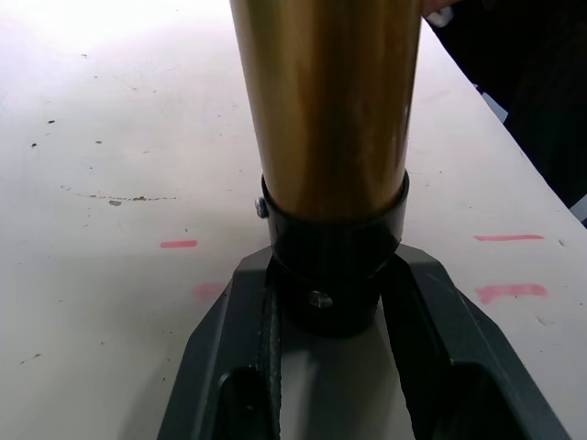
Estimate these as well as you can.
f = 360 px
what is distance between the point at 383,337 and the point at 168,310
(in cm)
Answer:
approx. 6 cm
Which one is more in the foreground, the point at 263,303 or the point at 168,310?
Answer:
the point at 263,303
Could you work out the distance between the point at 81,335 and the point at 544,185 (cm)?
Answer:
approx. 16 cm
When you look at this picture and think about how far things are from the camera, which would you say is nearer, the point at 155,173 or the point at 81,335?
Answer:
the point at 81,335
Could you estimate how far the point at 544,185 is from the camera (cm)?
Answer:
approx. 13 cm
How far does the point at 263,303 sit from the point at 444,288 (cm)?
Answer:
approx. 3 cm
Determine whether the point at 383,337 is positioned at a distance of less than 4 cm from the camera.
Answer:
no
